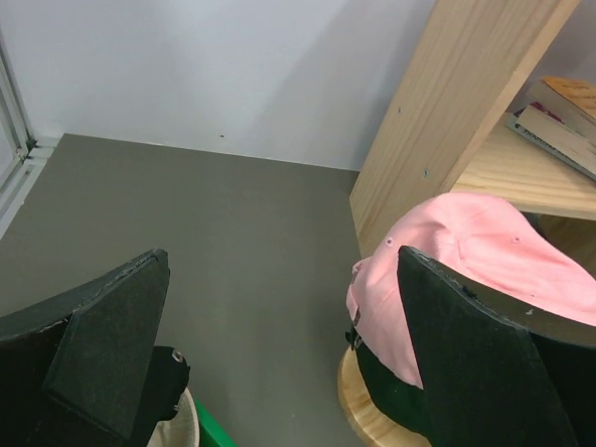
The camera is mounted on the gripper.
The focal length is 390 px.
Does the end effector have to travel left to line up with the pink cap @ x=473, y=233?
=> no
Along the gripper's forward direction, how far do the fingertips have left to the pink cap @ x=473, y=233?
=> About 9.5cm, forward only.
